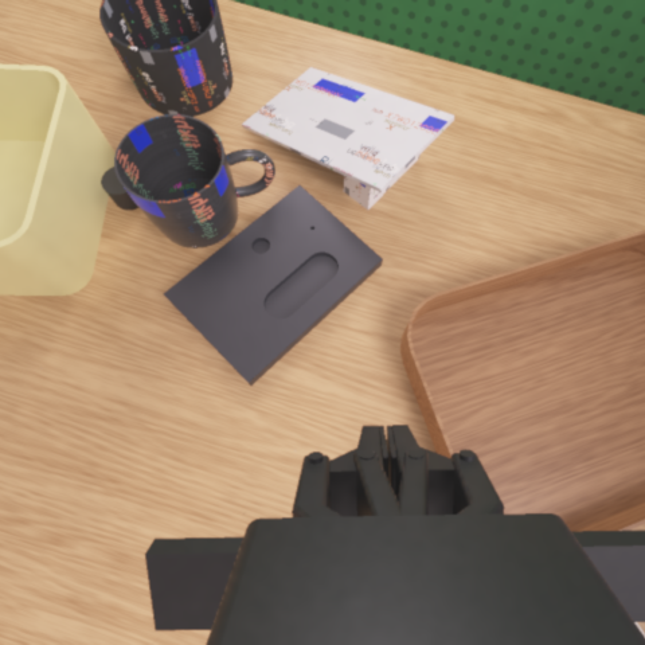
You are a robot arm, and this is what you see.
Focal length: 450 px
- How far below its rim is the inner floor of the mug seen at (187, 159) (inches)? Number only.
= 3.0
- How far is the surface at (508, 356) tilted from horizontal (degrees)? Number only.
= 0
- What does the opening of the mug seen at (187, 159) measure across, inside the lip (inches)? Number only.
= 3.2
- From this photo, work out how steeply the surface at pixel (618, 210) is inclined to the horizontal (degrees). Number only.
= 0
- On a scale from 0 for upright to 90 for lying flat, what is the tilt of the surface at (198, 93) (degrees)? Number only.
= 3
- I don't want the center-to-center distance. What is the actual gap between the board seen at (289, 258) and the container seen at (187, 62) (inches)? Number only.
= 5.4
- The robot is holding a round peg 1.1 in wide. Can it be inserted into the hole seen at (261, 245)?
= No.
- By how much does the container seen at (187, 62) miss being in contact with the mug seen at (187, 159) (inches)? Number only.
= 2.8
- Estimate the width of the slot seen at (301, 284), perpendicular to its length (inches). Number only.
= 1.2
